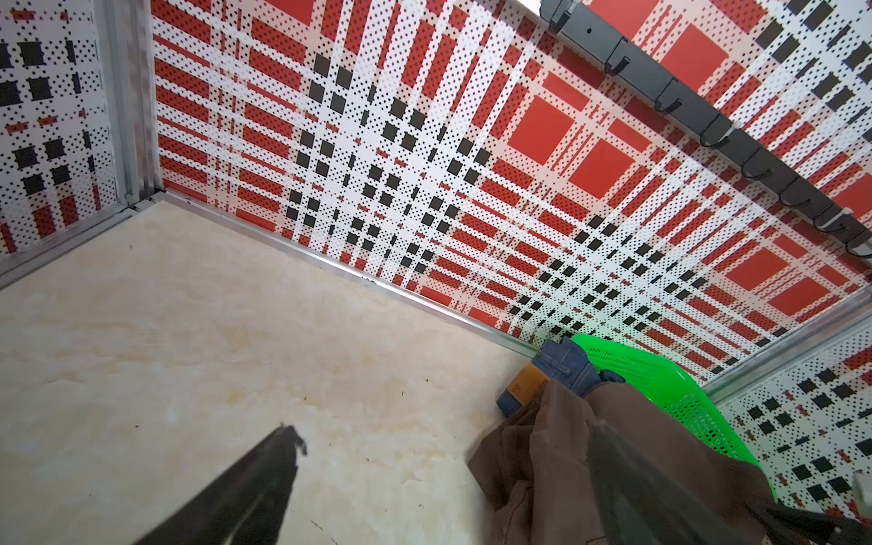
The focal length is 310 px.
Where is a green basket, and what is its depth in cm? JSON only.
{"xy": [649, 371], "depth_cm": 70.0}
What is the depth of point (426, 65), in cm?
40.8
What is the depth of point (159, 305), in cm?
36.9
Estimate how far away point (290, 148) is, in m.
0.481
